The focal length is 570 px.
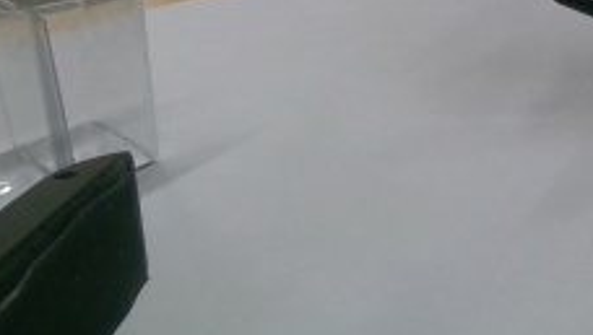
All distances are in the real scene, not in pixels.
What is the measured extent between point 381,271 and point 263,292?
0.047m

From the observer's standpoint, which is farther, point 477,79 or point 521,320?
point 477,79

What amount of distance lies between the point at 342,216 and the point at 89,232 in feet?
0.595

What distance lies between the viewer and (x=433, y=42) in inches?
16.89

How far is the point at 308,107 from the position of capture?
1.100 feet

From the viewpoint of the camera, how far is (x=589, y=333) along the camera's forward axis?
199 mm

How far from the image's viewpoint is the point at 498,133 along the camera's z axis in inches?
12.48

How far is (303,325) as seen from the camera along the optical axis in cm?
20.3

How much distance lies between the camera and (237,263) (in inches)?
8.95

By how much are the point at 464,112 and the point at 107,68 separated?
0.674 feet

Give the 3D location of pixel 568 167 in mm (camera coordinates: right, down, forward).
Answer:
(146, 0, 290)

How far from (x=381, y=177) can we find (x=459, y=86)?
125 mm

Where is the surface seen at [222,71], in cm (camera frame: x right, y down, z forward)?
(-4.7, -6.3, 37.3)

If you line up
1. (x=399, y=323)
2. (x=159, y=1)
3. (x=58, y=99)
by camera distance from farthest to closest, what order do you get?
1. (x=159, y=1)
2. (x=58, y=99)
3. (x=399, y=323)

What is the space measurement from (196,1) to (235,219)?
0.951ft

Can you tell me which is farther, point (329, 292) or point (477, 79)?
point (477, 79)

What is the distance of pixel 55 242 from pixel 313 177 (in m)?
0.210

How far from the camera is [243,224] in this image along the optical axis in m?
0.247

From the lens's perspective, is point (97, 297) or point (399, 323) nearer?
point (97, 297)

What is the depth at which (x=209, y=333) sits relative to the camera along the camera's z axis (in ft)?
0.653

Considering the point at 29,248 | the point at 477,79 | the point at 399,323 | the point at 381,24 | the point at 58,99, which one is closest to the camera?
the point at 29,248

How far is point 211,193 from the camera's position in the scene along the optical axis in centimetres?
26.5

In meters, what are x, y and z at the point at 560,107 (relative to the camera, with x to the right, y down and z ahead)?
(0.170, -0.038, 0.346)
